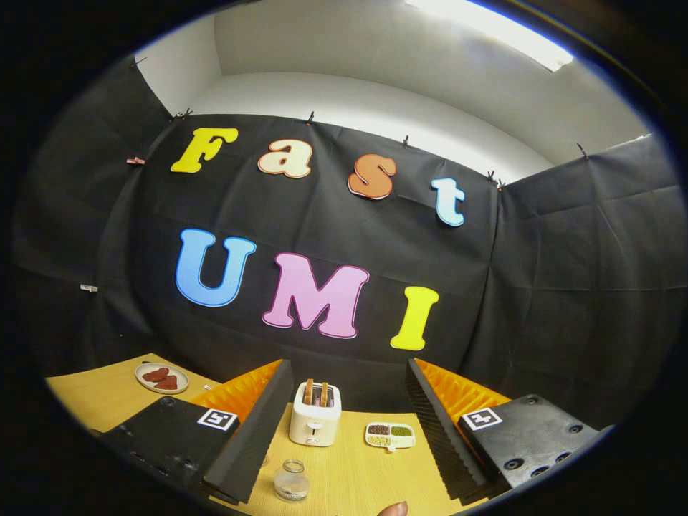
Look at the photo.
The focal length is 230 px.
does the white toaster located at <315, 414> sit closer to the lens than the surface at <502, 362> does
A: No
B: Yes
B
Let me know the depth of the surface at <394, 292>.
A: 57 centimetres
B: 124 centimetres
C: 39 centimetres
D: 84 centimetres
D
How far apart, point to point, are the white toaster located at <315, 414> and the surface at <394, 292>?
A: 141 centimetres
B: 35 centimetres
C: 56 centimetres
D: 89 centimetres
C
So how far away from us is the surface at <476, 202> in this picture?
A: 101 centimetres
B: 42 centimetres
C: 65 centimetres
D: 27 centimetres
A
Estimate, in the real 3D scene, the distance from the surface at <502, 362> to the surface at <527, 198>.
A: 54 centimetres
B: 91 centimetres
C: 265 centimetres
D: 156 centimetres
B
The surface at <420, 218> is how far from the camera?
A: 46 centimetres
B: 185 centimetres
C: 371 centimetres
D: 93 centimetres
D
How far back from the lens is the surface at <249, 134>?
A: 140 centimetres
B: 61 centimetres
C: 40 centimetres
D: 93 centimetres
D
